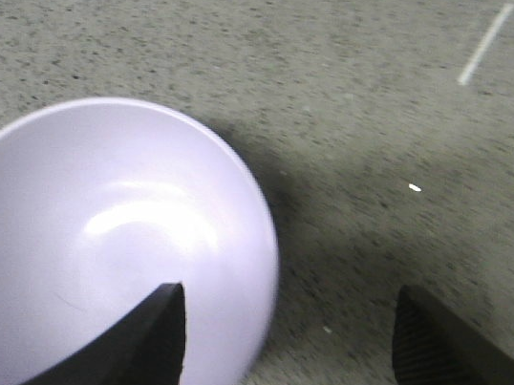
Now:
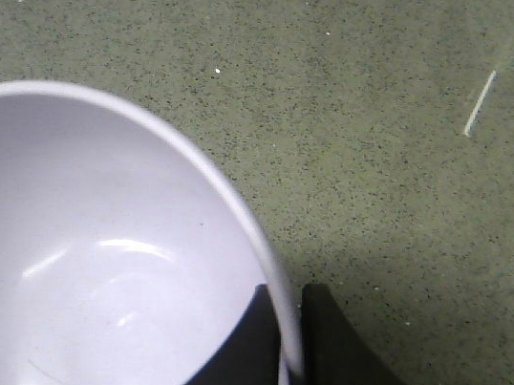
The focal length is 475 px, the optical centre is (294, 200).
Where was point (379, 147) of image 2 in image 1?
[384, 209]
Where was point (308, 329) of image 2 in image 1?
on the gripper
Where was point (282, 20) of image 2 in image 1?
out of view
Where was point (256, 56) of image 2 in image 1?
[155, 35]
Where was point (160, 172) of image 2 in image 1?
moved
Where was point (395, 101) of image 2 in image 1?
[405, 116]
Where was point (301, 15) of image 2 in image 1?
out of view
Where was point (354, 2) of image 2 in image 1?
out of view
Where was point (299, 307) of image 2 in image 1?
on the gripper
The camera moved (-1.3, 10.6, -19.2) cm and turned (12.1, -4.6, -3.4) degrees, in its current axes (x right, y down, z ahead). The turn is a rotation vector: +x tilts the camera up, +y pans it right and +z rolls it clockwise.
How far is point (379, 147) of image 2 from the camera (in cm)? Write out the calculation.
Match in image 1: (384, 209)
Lens distortion: small
Corrected for the turn = (384, 209) rotated by (-12.1, 4.6, 3.4) degrees = (424, 319)
Shift in y = 319 − 147 = 172 px
Pixels from centre = 319 − 200 = 119 px
Depth = (focal length × move down − pixels from centre × move ahead) / shift = (475 × 10.6 − 119 × (-19.2)) / 172 = (5035 − (-2284.8)) / 172 = 7319.8 / 172 = 42.6 cm
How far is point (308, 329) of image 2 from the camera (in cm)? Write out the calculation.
Match in image 1: it moves with the camera, so can't triangulate
Depth by eye ≈ 9.6 cm
